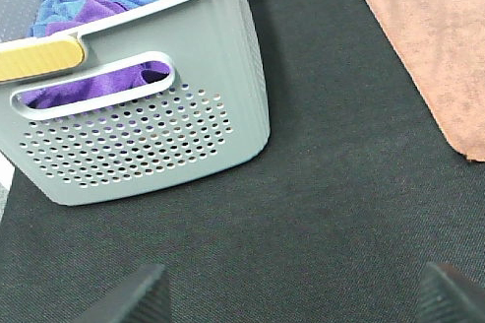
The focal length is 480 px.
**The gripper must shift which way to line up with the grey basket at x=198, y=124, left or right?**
left

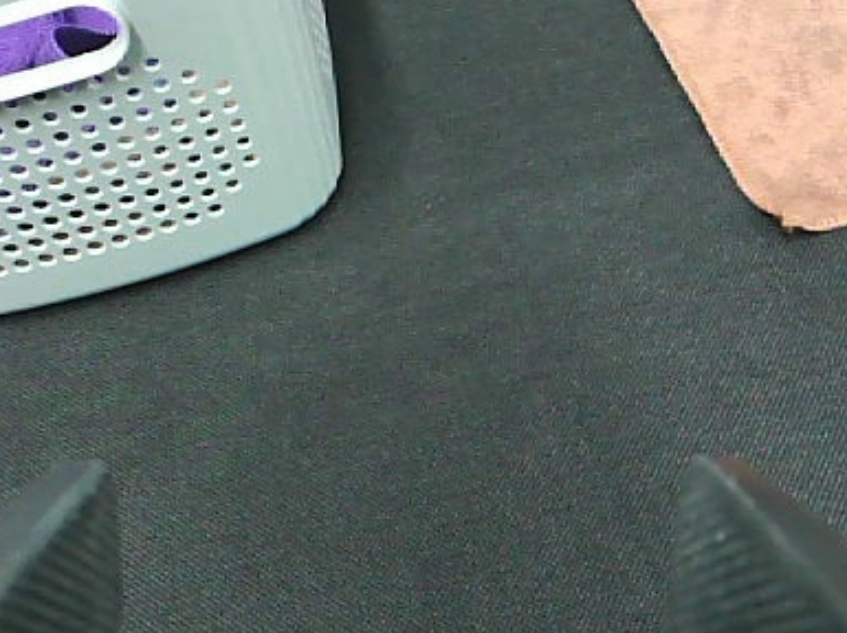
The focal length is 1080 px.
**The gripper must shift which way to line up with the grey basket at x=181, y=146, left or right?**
left

